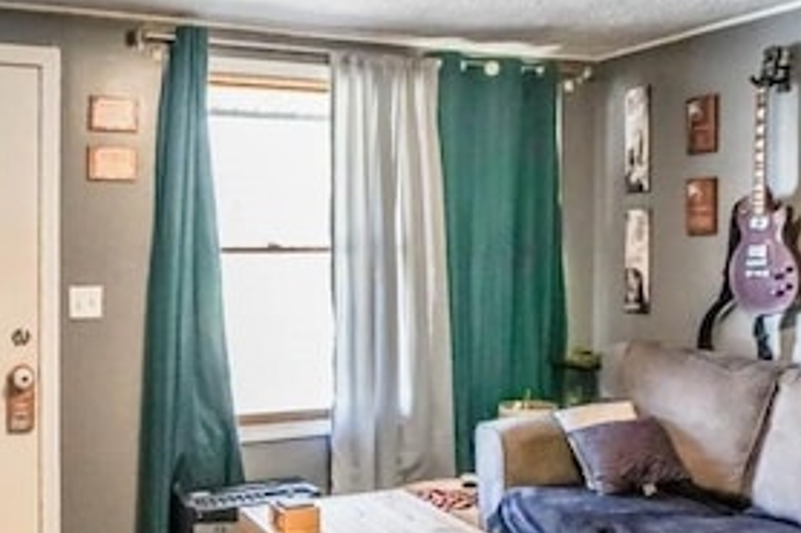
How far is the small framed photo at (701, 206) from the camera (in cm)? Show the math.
Opposite edges: (702, 177), (702, 236)
Real size ≈ 23.7 cm
Apparent size = 236 − 177 = 59 px
Focal length ≈ 1040 px
Distance = focal length × real size / apparent size = 1040 × 23.7 / 59 = 417.8 cm
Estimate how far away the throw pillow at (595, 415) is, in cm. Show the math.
Opposite edges: (557, 423), (635, 406)
Real size ≈ 29.2 cm
Apparent size = √((635 − 557)² + (423 − 406)²) = 80 px
Distance = focal length × real size / apparent size = 1040 × 29.2 / 80 = 379.6 cm
